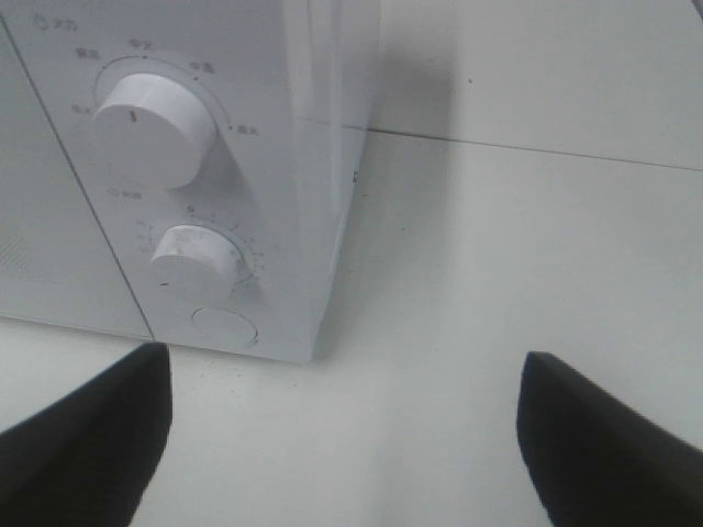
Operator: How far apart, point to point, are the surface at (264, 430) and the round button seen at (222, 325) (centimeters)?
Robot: about 6.3 centimeters
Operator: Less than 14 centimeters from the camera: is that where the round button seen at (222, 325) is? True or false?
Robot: false
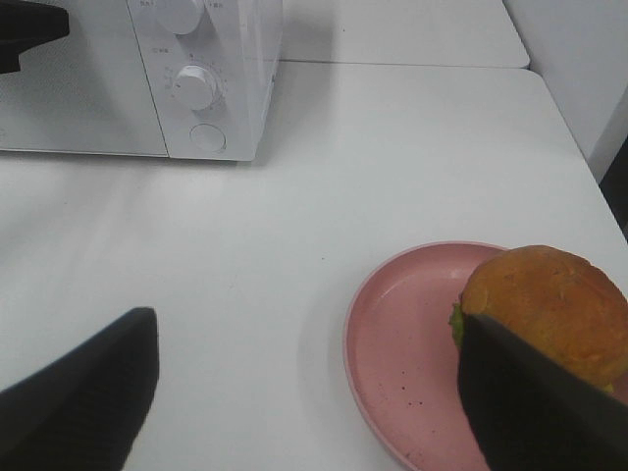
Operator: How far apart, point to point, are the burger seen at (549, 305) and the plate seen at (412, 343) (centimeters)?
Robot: about 11.8 centimeters
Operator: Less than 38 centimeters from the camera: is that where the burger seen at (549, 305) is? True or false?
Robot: true
